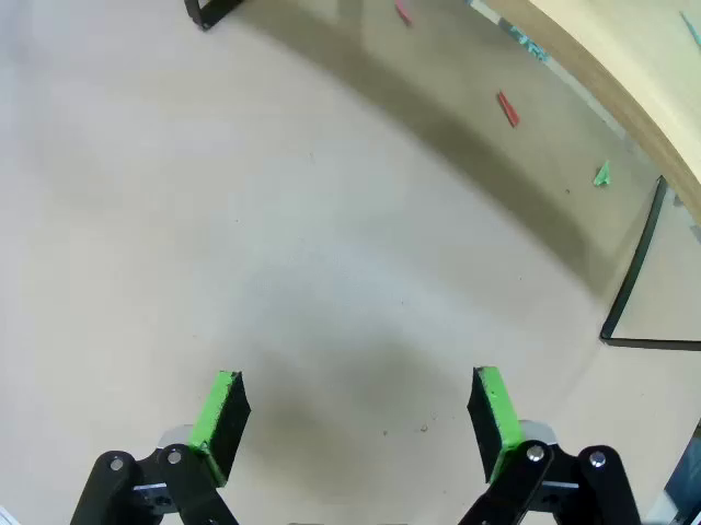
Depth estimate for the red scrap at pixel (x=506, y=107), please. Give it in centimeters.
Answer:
Estimated at 27.4 cm.
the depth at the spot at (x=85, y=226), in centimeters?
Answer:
Approximately 22.8 cm.
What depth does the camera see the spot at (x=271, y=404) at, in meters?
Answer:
I'd estimate 0.234 m.
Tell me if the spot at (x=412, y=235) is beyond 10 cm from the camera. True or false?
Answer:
true
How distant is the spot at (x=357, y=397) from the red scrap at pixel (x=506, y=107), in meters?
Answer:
The distance is about 0.240 m.
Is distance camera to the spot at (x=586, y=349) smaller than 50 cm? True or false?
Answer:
true
